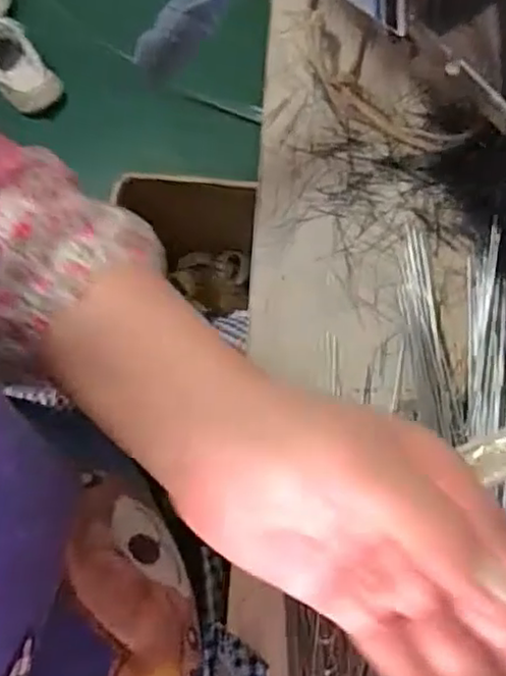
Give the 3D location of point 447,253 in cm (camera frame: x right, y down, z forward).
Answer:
(12.2, -5.3, 40.2)

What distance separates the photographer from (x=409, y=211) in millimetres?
415

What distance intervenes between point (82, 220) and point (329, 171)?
189 mm

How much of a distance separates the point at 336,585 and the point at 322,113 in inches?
12.38

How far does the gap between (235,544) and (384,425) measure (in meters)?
0.070

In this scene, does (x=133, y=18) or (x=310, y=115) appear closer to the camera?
(x=310, y=115)

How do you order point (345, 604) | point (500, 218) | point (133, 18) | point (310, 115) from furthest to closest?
point (133, 18) > point (310, 115) > point (500, 218) > point (345, 604)

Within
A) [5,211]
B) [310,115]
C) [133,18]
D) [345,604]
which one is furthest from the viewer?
[133,18]

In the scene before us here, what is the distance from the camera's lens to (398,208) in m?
0.417

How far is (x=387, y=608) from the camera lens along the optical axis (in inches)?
8.98

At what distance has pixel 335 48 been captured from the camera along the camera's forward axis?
45.7cm

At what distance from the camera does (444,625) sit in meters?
0.219

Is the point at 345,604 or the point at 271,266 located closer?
the point at 345,604

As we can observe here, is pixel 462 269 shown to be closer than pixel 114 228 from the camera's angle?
No

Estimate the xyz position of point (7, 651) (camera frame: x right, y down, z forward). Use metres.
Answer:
(-0.067, 0.089, 0.213)

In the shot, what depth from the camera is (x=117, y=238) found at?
300 mm

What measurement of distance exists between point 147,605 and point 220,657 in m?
0.090

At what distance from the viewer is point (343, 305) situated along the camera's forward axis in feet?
1.320

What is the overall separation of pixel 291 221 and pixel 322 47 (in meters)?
0.134

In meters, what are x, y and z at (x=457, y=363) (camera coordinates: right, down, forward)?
(0.121, 0.015, 0.380)

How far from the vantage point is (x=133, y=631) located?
27.8 centimetres

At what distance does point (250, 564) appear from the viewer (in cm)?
24.2

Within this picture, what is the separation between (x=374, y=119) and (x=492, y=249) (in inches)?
4.72
